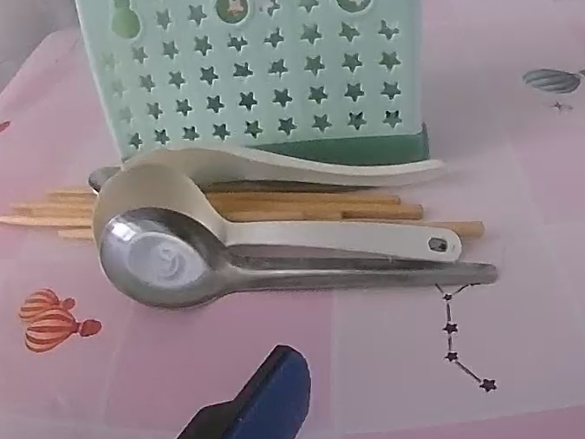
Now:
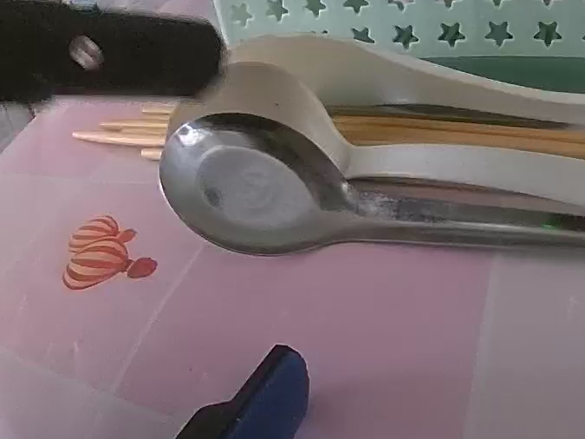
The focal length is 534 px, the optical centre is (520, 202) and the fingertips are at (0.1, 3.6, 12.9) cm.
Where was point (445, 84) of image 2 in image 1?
[286, 169]
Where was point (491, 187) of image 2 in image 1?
[326, 247]
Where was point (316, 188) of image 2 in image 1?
[207, 256]
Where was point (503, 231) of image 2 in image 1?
[337, 274]
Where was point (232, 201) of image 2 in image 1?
[152, 272]
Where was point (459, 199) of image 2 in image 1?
[306, 255]
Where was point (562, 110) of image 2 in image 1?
[370, 179]
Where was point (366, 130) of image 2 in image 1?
[232, 204]
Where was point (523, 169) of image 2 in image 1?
[345, 233]
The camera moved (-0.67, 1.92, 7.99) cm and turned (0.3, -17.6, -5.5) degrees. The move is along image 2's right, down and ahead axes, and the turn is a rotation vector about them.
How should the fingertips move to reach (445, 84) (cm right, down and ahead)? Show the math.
Match in image 1: (286, 169)
Lens distortion: significant, but it mostly cancels in the depth
Corrected for the turn = (286, 169) rotated by (-0.3, 17.6, 5.5) degrees = (467, 161)
Disparity in y = 161 - 84 = 77 px
Pixels from centre = 161 - 202 = -41 px
Depth = (focal length × move down - pixels from centre × move ahead) / disparity = (534 × 1.92 - (-41) × 7.99) / 77 = (1025.28 - (-327.59)) / 77 = 1352.87 / 77 = 17.6 cm
Right of the camera = (x - centre x) × depth / focal length = (445 - 520) × 17.6 / 534 = -2.5 cm
Down from the camera = (y - centre y) × depth / focal length = (84 - 202) × 17.6 / 534 = -3.9 cm
From the fingertips = (right, down, depth) - fingertips = (-2.5, -3.9, 17.6) - (0.1, 3.6, 12.9) = (-2.6, -7.5, 4.7) cm
Between the fingers? no
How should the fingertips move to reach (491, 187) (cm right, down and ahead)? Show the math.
Match in image 1: (326, 247)
Lens distortion: small
Corrected for the turn = (326, 247) rotated by (-0.3, 17.6, 5.5) degrees = (494, 237)
Disparity in y = 237 - 187 = 50 px
Pixels from centre = 237 - 202 = 35 px
Depth = (focal length × move down - pixels from centre × move ahead) / disparity = (534 × 1.92 - 35 × 7.99) / 50 = (1025.28 - 279.65) / 50 = 745.63 / 50 = 14.9 cm
Right of the camera = (x - centre x) × depth / focal length = (491 - 520) × 14.9 / 534 = -0.8 cm
Down from the camera = (y - centre y) × depth / focal length = (187 - 202) × 14.9 / 534 = -0.4 cm
From the fingertips = (right, down, depth) - fingertips = (-0.8, -0.4, 14.9) - (0.1, 3.6, 12.9) = (-0.9, -4.0, 2.0) cm
Between the fingers? no
